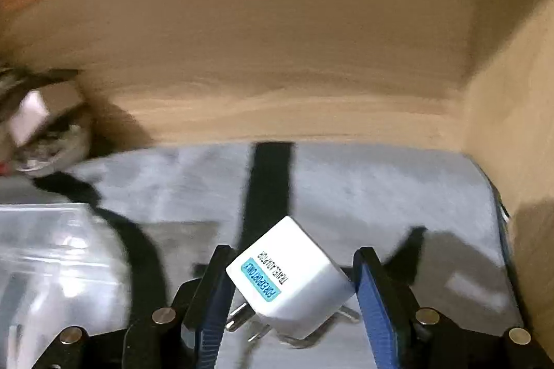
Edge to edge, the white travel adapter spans 0.029 metres.
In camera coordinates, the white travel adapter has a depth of 0.095 metres.
